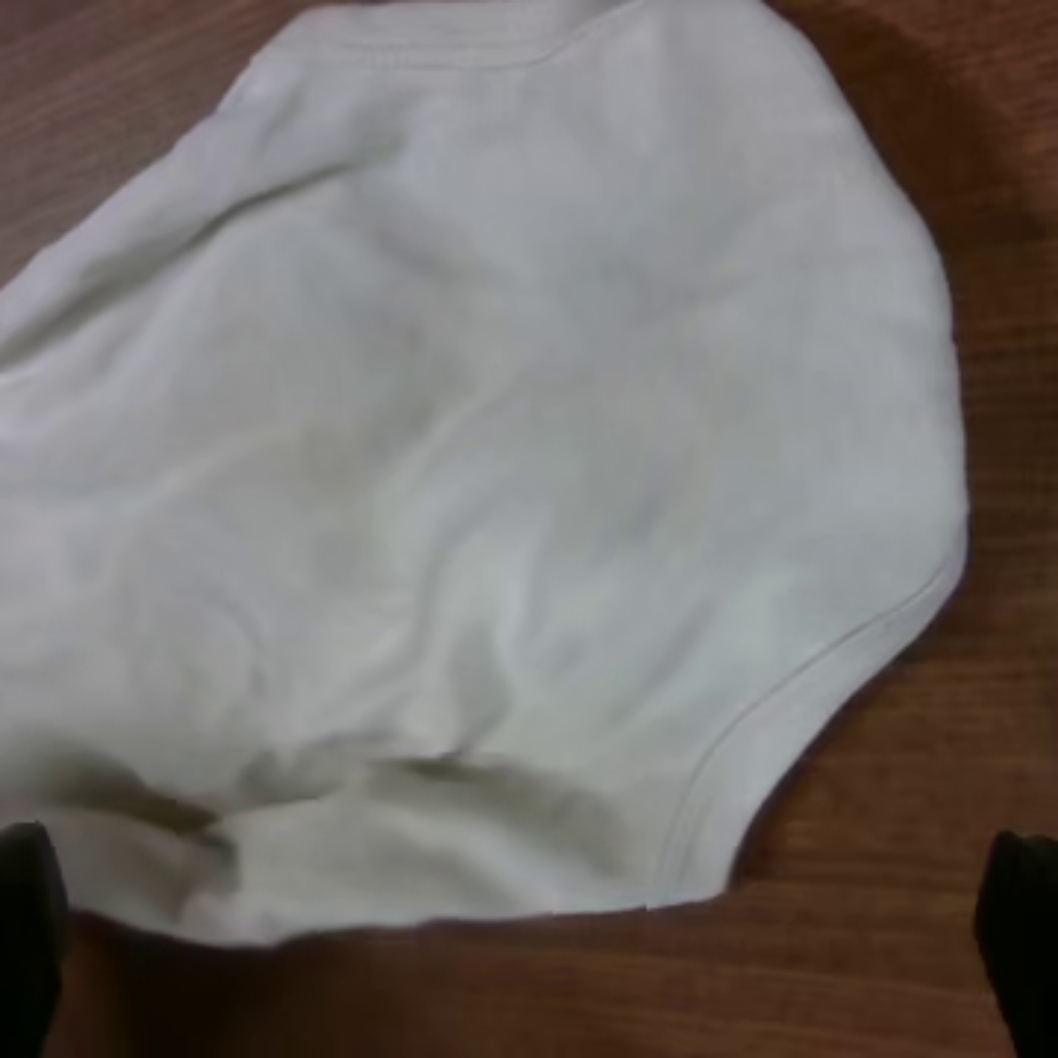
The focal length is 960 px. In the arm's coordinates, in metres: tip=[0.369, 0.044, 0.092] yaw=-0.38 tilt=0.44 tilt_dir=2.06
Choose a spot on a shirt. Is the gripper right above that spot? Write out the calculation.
Shirt: pixel (407, 504)
Spot straight below the gripper: (721, 631)
Gap right in the picture ~ -0.070 m
Gap up in the picture ~ 0.022 m
Picture right, in the arm's axes = (cos(yaw), sin(yaw)) = (cos(-0.38), sin(-0.38)) = (0.929, -0.371)
Picture up, in the arm's axes = (-sin(yaw), cos(yaw)) = (0.371, 0.929)
Move = gap right * picture right + gap up * picture up = -0.070 * (0.929, -0.371) + 0.022 * (0.371, 0.929) = (-0.057, 0.046) m
Goal = tip + move = (0.369, 0.044) + (-0.057, 0.046) = (0.312, 0.090) m
Distance to move = sqrt((-0.057)**2 + 0.046**2) = 0.073 m
Lined up (within 0.02 m)? 0.073 >= 0.02, so no
